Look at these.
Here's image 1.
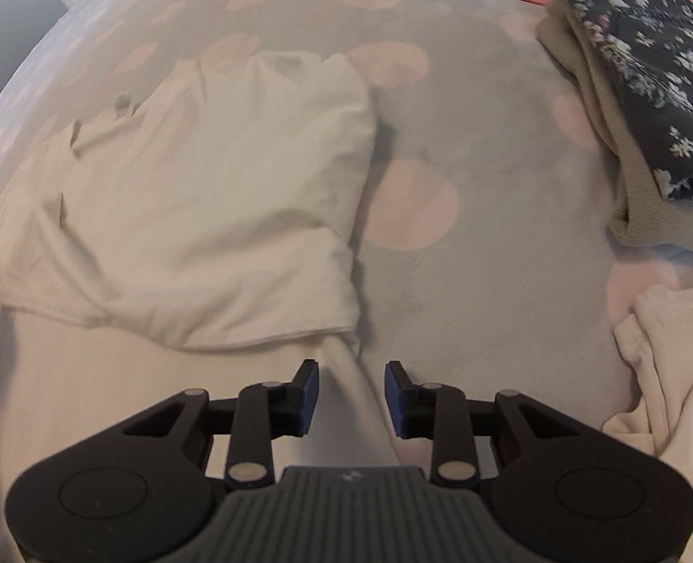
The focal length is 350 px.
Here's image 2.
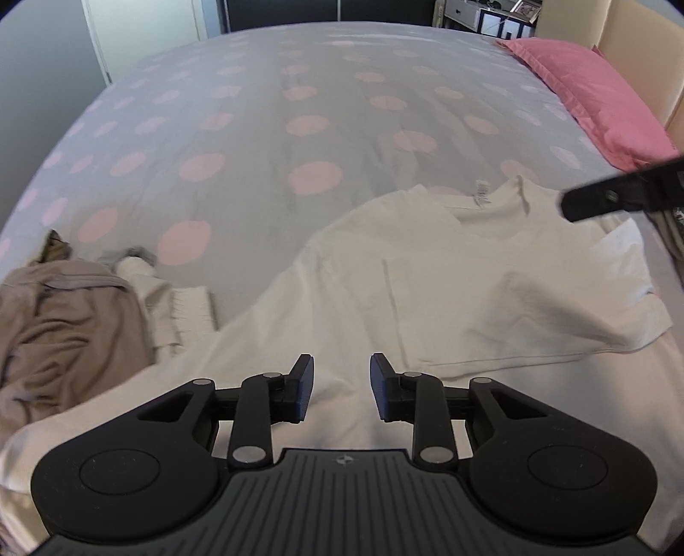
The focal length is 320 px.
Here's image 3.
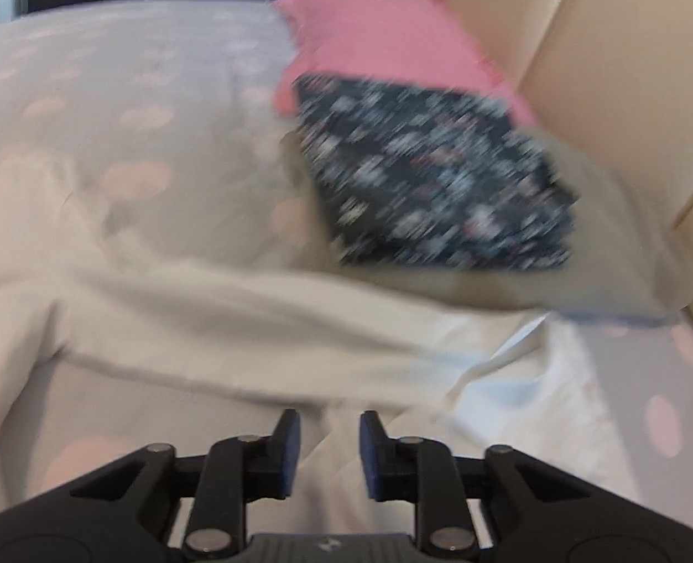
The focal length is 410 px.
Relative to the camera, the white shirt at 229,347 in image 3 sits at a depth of 27.9 cm.
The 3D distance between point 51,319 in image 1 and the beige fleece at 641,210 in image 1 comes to 45.4 cm.
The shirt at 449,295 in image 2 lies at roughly 31.8 cm from the camera.
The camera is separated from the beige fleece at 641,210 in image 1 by 15.8 cm.
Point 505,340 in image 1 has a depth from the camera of 18.5 cm.
